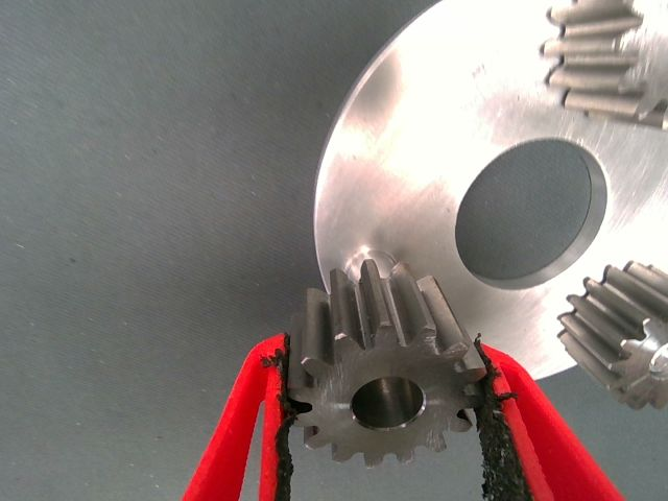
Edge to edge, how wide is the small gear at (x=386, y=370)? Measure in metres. 0.037 metres
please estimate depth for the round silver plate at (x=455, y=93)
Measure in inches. 4.2 inches
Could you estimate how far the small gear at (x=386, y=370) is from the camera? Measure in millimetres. 80 millimetres
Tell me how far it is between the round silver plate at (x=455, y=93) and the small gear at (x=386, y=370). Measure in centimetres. 7.3 centimetres
